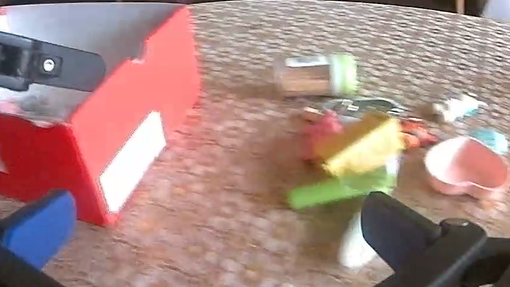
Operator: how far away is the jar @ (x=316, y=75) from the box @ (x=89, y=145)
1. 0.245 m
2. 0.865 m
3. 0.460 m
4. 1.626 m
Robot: 1. 0.245 m
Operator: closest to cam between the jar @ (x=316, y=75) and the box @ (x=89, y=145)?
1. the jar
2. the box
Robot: 2. the box
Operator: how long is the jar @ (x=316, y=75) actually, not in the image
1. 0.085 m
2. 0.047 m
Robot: 1. 0.085 m
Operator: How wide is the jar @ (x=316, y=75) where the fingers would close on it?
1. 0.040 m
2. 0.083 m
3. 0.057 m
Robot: 1. 0.040 m
